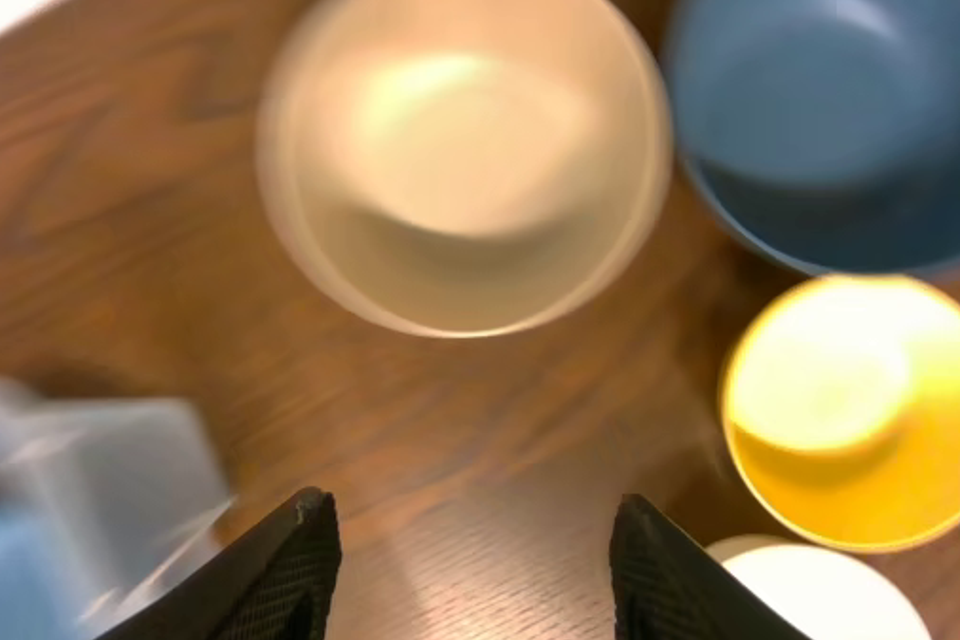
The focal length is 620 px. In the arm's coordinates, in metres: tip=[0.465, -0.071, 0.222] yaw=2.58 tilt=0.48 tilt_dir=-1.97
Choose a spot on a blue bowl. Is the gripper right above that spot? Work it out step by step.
Blue bowl: pixel (875, 92)
Where the gripper would land: (504, 403)
Gap right in the image ≈ 0.184 m
Gap up in the image ≈ 0.158 m
Image right, in the arm's axes = (cos(yaw), sin(yaw)) = (cos(2.58), sin(2.58)) = (-0.846, 0.533)
Image up, in the arm's axes = (-sin(yaw), cos(yaw)) = (-0.533, -0.846)
Move = gap right × image right + gap up × image up = 0.184 × (-0.846, 0.533) + 0.158 × (-0.533, -0.846) = (-0.240, -0.036) m
New position = tip + move = (0.465, -0.071) + (-0.240, -0.036) = (0.225, -0.107) m
Distance to move = √((-0.240)² + (-0.036)²) = 0.243 m
Lined up (within 0.02 m)? 0.243 ≥ 0.02, so no
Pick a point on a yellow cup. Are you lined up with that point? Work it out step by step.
Yellow cup: pixel (866, 413)
Where the gripper would land: (504, 403)
Gap right in the image ≈ 0.179 m
Gap up in the image ≈ -0.002 m
Image right, in the arm's axes = (cos(yaw), sin(yaw)) = (cos(2.58), sin(2.58)) = (-0.846, 0.533)
Image up, in the arm's axes = (-sin(yaw), cos(yaw)) = (-0.533, -0.846)
Move = gap right × image right + gap up × image up = 0.179 × (-0.846, 0.533) + (-0.002) × (-0.533, -0.846) = (-0.150, 0.097) m
New position = tip + move = (0.465, -0.071) + (-0.150, 0.097) = (0.315, 0.026) m
Distance to move = √((-0.150)² + 0.097²) = 0.179 m
Lined up (within 0.02 m)? 0.179 ≥ 0.02, so no
